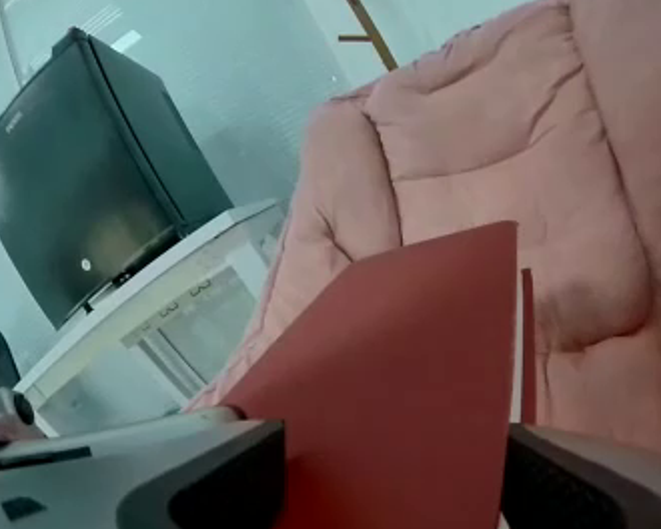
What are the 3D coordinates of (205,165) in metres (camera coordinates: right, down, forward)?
(-0.348, -0.270, 0.810)

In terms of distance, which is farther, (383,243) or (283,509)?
(383,243)

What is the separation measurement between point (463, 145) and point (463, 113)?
0.158ft

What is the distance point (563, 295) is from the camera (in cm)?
29.4

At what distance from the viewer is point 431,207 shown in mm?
454

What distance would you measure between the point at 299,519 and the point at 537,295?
1.221 feet

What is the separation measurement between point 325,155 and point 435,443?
49.7 cm

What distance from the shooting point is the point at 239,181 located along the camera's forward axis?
3.441 feet

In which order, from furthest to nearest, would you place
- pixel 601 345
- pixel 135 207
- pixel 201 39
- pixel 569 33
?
1. pixel 201 39
2. pixel 135 207
3. pixel 569 33
4. pixel 601 345

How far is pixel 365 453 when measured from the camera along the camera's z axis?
0.087 meters

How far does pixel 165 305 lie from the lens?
1.725 feet

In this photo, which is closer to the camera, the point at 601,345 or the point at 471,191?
the point at 601,345

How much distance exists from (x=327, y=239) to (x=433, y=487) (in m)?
0.410

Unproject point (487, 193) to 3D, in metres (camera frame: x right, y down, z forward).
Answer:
(0.229, -0.109, 0.402)

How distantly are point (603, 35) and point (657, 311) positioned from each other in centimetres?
34.6

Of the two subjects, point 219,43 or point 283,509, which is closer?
point 283,509

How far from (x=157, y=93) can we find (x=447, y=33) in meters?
0.789

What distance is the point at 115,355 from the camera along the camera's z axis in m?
1.186

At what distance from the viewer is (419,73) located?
1.399ft

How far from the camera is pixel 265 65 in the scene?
94.8 centimetres

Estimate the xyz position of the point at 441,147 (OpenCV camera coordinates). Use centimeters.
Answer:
(16.8, -18.6, 43.3)

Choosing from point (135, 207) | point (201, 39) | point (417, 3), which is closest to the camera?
point (135, 207)

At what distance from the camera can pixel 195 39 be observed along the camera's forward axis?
905mm
